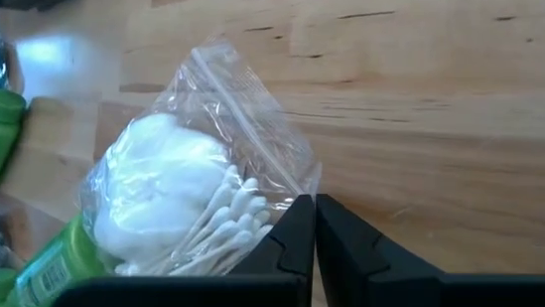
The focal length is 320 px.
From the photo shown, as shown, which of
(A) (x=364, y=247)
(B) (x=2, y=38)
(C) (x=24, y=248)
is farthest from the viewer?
(B) (x=2, y=38)

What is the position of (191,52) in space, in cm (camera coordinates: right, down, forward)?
(-4.0, -5.0, 16.0)

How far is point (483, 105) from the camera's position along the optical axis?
0.088 metres

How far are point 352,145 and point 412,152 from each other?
0.065 ft

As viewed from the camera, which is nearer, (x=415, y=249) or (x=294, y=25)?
(x=415, y=249)

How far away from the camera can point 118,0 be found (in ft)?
0.663

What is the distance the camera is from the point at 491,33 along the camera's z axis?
0.287ft

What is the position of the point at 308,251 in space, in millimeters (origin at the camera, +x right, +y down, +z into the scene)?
(7, 20, 67)

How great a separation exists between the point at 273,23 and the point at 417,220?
0.306 ft

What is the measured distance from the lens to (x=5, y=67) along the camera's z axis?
30.1 cm

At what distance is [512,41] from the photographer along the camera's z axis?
85 millimetres

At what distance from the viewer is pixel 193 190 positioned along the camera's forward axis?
0.421ft

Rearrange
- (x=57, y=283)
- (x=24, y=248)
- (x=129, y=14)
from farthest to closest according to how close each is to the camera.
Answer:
(x=24, y=248) > (x=129, y=14) > (x=57, y=283)

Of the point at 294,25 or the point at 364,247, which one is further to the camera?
the point at 294,25

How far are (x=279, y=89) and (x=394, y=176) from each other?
0.056 metres

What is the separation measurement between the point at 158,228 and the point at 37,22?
0.245m

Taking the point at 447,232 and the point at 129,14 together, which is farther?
the point at 129,14

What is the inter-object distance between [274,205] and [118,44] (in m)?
0.151

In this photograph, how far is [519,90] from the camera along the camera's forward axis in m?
0.083

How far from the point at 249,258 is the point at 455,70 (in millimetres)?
79

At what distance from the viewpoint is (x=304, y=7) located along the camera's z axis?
12.4cm

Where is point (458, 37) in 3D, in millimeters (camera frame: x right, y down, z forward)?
(55, -35, 93)

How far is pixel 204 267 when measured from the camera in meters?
0.123
